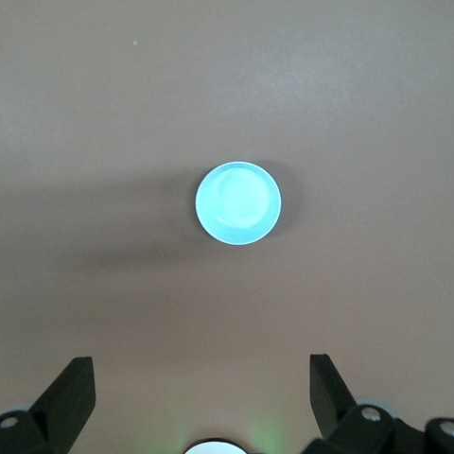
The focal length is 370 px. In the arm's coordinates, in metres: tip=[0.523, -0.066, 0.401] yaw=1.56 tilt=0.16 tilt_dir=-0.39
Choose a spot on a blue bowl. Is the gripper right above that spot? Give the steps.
Blue bowl: at (237, 202)
Where the gripper would land: (232, 198)
Gap right in the picture ~ 0.009 m
Gap up in the picture ~ -0.007 m
Picture right, in the arm's axes = (cos(yaw), sin(yaw)) = (cos(1.56), sin(1.56)) = (0.011, 1.000)
Picture up, in the arm's axes = (-sin(yaw), cos(yaw)) = (-1.000, 0.011)
Move = gap right * picture right + gap up * picture up = 0.009 * (0.011, 1.000) + (-0.007) * (-1.000, 0.011) = (0.007, 0.009) m
New position = tip + move = (0.523, -0.066) + (0.007, 0.009) = (0.530, -0.057) m
Distance to move = sqrt(0.007**2 + 0.009**2) = 0.011 m
Lined up (within 0.02 m)? 0.011 < 0.02, so yes
